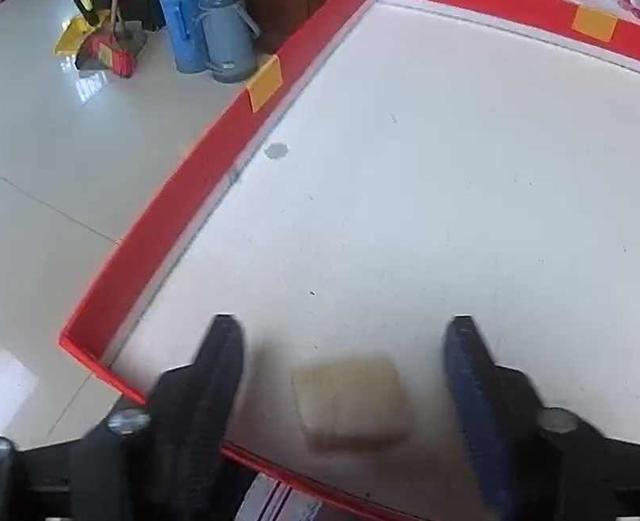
Depth estimate for the red-walled tray at (182, 176), please. I need it in metres. -> 0.16m
Tell me the distance between the camera and the pale block at (351, 402). I need it in metres. -> 0.14m
Can you tell me which is farther away, the surface at (5, 214) or the surface at (210, 69)? -> the surface at (210, 69)
How much greater is the camera distance to the surface at (97, 238) than to the surface at (259, 254)? I need it in metres. -> 1.06m
How far is the surface at (635, 363) from where the picture was taken? I need it in metres. -> 0.14m
The red-walled tray at (182, 176) and the pale block at (351, 402): distance? I need it in metres. -> 0.09m
Which is closer: the surface at (93, 195), the surface at (44, 130)? -> the surface at (93, 195)
